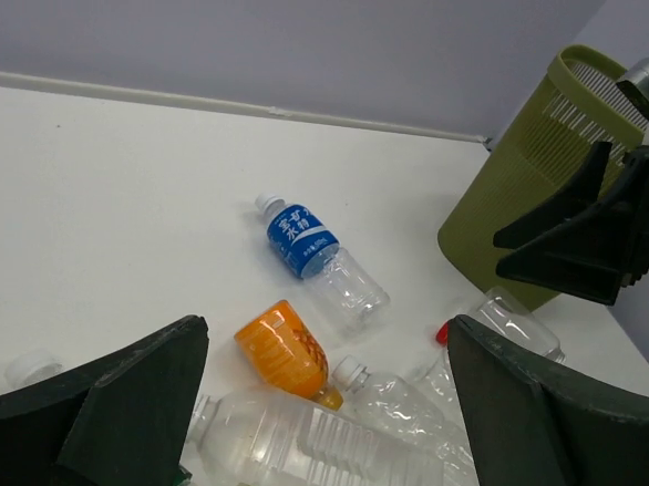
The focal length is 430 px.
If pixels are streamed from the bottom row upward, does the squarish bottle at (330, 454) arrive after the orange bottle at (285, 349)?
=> No
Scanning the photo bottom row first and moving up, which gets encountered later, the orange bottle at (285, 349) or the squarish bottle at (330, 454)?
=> The orange bottle
